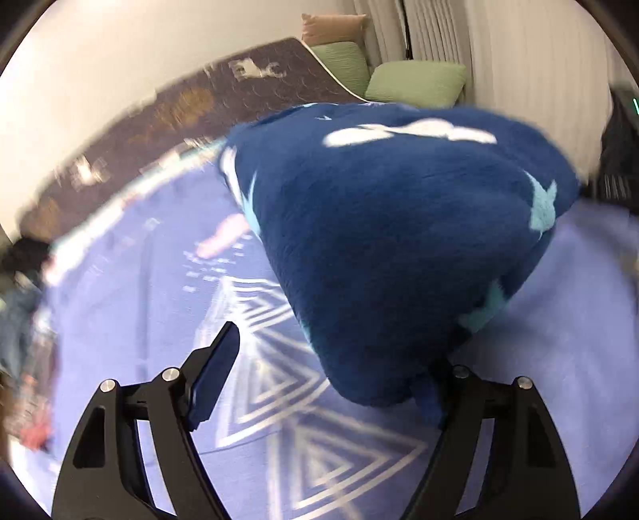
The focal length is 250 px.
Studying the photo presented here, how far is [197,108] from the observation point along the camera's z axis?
85.6cm

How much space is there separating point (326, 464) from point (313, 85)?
1269mm

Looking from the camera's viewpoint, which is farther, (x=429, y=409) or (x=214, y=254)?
(x=214, y=254)

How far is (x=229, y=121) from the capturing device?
854mm

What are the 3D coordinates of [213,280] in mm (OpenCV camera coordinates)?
(-85, 17, 189)

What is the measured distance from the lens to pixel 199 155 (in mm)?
719

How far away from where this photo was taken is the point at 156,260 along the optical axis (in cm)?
23.5

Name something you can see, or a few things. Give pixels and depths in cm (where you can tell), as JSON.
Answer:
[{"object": "light blue patterned bedsheet", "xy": [131, 303], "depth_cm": 19.2}, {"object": "dark brown deer-patterned blanket", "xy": [167, 107], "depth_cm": 82.3}, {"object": "dark blue fleece garment", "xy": [391, 240]}]

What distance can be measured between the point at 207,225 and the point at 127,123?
1119 mm

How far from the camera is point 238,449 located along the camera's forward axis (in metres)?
0.092

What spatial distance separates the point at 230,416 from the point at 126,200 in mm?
845

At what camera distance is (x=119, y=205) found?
2.058 ft

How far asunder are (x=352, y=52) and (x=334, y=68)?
22.0 cm

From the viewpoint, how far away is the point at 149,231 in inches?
12.08

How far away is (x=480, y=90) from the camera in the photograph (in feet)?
2.467

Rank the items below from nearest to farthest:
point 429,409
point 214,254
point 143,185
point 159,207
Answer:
point 429,409
point 214,254
point 159,207
point 143,185

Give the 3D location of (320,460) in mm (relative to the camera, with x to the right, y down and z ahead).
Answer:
(1, 91, 84)

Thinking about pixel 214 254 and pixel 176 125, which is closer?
pixel 214 254
